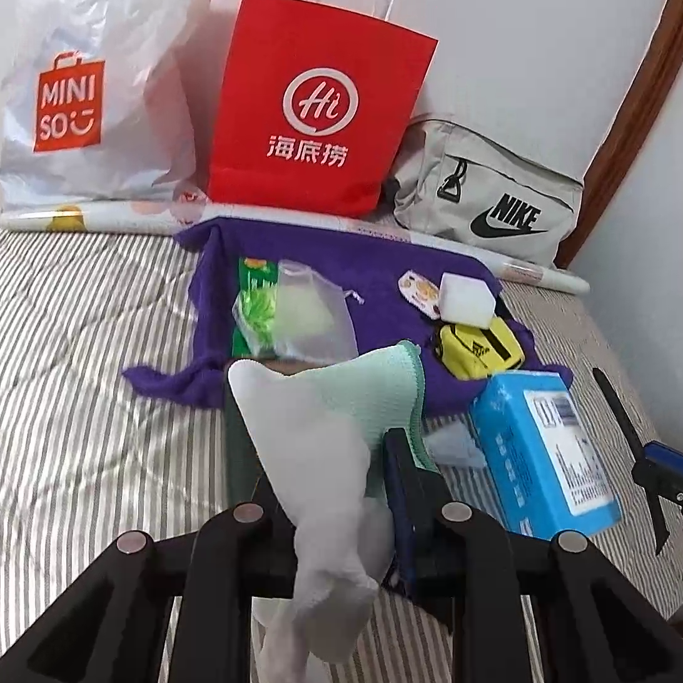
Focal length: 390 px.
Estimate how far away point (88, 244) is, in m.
0.338
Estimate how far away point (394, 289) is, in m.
0.426
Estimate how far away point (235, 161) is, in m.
0.415
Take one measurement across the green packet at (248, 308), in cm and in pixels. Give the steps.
Actual size ~ 3.3 cm
Opposite edges: (234, 307), (274, 310)
Size in the image = sqrt((274 - 234)**2 + (310 - 307)**2) = 40 px
